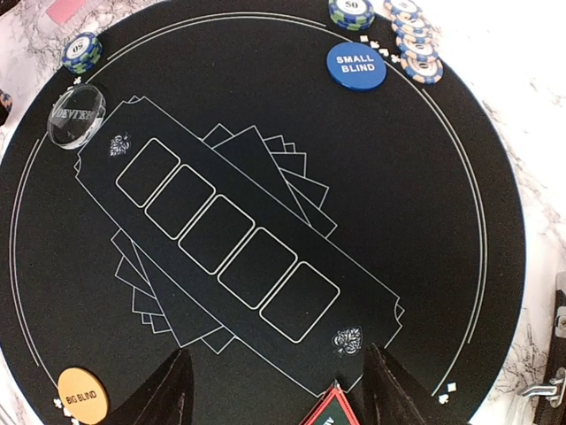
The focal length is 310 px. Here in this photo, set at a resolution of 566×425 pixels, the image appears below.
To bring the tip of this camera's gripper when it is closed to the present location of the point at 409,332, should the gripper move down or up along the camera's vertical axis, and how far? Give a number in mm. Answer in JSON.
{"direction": "down", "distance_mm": 31}

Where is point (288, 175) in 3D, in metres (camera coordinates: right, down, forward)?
(0.009, -0.023, 0.206)

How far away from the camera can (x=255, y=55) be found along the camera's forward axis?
0.227 m

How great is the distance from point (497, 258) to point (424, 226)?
0.072 metres

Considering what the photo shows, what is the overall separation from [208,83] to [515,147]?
0.891ft

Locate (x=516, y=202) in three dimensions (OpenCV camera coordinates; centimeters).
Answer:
(19.9, -0.7, 19.9)

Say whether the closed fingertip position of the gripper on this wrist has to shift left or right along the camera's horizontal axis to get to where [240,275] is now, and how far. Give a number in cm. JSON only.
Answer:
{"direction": "left", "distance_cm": 2.4}

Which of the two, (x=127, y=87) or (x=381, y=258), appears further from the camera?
(x=127, y=87)

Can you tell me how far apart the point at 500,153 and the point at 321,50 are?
0.578ft

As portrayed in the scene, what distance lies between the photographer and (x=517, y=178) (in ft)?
0.674

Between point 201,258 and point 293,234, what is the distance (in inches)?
2.47

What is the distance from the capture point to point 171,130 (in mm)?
215

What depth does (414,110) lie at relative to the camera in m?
0.215

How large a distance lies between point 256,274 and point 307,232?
4.3 cm

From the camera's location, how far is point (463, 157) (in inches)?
8.15

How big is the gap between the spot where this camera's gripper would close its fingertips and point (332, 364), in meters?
0.107

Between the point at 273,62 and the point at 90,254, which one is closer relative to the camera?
the point at 90,254

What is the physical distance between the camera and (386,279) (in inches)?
7.53

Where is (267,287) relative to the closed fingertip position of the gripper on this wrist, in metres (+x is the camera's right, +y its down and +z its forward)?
(-0.006, -0.002, 0.099)

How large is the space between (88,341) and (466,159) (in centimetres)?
32.3

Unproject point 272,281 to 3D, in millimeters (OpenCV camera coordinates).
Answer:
(-2, 45, 193)

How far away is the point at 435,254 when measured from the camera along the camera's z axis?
7.62 inches

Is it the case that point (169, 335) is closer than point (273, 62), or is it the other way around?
point (169, 335)

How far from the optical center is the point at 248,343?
18.5 cm

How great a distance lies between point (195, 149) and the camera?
21.2cm
